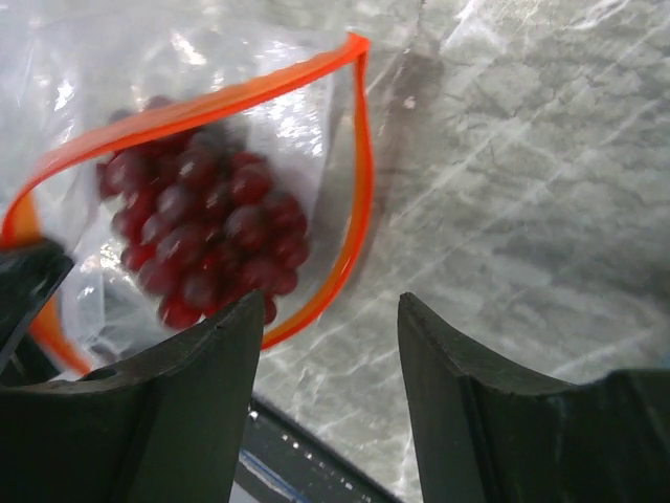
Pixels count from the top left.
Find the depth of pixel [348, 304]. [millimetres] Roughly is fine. 247
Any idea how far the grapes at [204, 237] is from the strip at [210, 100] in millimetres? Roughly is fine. 74
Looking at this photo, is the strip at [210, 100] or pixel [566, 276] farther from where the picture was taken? pixel [566, 276]
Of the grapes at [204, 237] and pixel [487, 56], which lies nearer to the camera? pixel [487, 56]
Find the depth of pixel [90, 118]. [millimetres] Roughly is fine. 306
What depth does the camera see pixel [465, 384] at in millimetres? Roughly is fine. 69
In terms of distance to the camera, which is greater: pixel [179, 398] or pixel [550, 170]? pixel [550, 170]
